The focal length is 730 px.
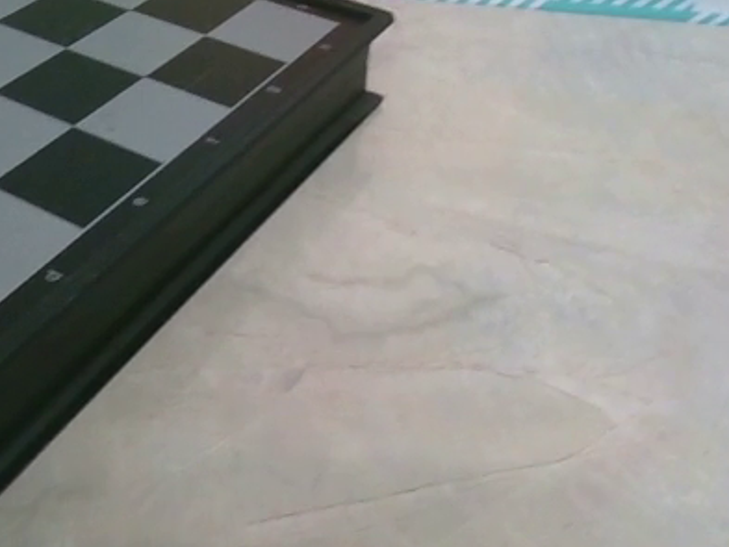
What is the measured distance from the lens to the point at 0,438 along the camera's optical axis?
0.19 metres

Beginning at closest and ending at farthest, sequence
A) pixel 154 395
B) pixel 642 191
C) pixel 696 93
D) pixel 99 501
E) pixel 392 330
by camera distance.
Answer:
1. pixel 99 501
2. pixel 154 395
3. pixel 392 330
4. pixel 642 191
5. pixel 696 93

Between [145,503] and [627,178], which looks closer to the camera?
[145,503]

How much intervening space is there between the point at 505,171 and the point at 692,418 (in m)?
0.13

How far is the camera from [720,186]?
0.34 m

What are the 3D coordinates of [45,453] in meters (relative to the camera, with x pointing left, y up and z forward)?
(0.094, -0.053, 0.203)

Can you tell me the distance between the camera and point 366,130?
340mm

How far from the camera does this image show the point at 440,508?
206 mm

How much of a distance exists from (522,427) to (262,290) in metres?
0.10

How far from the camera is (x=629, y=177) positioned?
33.3cm

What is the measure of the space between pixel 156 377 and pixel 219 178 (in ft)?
0.23

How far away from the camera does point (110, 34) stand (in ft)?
0.98

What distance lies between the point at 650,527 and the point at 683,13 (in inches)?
14.87

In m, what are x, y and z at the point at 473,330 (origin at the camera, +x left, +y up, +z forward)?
(-0.038, -0.020, 0.258)

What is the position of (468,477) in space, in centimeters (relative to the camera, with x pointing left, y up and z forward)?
(-3.1, -6.1, 21.5)

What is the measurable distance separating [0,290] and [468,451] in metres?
0.14

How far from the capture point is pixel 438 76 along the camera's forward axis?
0.38m

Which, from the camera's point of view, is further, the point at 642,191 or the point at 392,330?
the point at 642,191

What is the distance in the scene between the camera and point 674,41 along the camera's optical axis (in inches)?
16.84

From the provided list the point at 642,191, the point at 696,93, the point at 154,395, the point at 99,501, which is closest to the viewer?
the point at 99,501

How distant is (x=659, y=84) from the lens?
1.294 ft

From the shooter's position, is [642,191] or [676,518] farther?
[642,191]
